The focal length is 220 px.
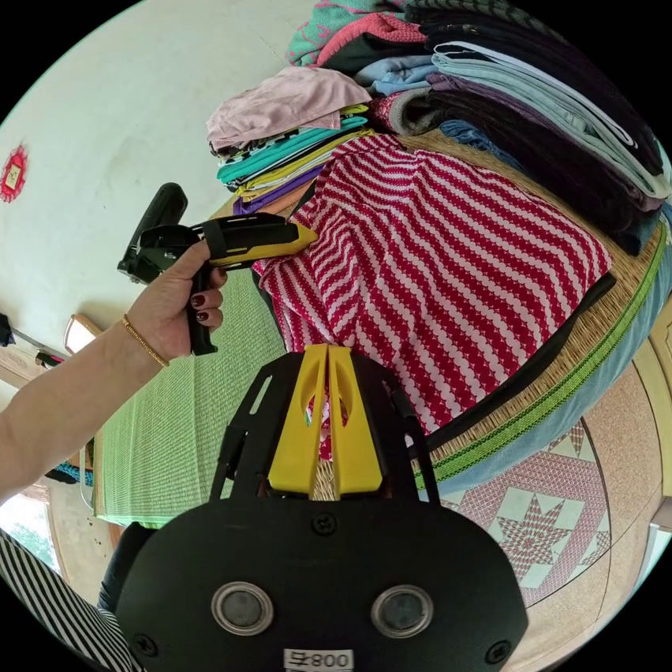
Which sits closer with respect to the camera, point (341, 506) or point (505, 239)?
point (341, 506)

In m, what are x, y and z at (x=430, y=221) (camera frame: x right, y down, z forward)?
(0.079, -0.096, 0.163)

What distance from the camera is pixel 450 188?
16.0 cm

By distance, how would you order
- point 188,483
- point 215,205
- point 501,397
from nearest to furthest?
point 501,397, point 188,483, point 215,205

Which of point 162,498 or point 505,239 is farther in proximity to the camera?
point 162,498

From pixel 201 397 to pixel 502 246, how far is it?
1.218 ft

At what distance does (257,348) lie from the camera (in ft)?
0.828

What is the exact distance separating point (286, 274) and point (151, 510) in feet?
1.465

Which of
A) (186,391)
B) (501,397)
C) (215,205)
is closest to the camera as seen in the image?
(501,397)

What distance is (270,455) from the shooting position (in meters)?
0.062

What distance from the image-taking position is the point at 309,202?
276 mm

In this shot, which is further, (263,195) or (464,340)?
(263,195)

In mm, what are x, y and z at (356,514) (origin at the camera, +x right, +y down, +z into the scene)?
(6, 44, 43)

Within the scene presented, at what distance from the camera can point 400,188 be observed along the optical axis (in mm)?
191

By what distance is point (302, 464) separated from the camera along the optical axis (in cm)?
6.1

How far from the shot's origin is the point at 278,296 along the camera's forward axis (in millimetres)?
212

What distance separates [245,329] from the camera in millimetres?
280

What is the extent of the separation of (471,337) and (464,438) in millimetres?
61

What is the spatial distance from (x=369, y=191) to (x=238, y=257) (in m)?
0.159

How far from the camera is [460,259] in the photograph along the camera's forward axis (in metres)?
0.140

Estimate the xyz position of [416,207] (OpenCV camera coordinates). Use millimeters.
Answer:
(72, -114, 172)

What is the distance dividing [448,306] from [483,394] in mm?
59

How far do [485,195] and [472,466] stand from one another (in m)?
0.202
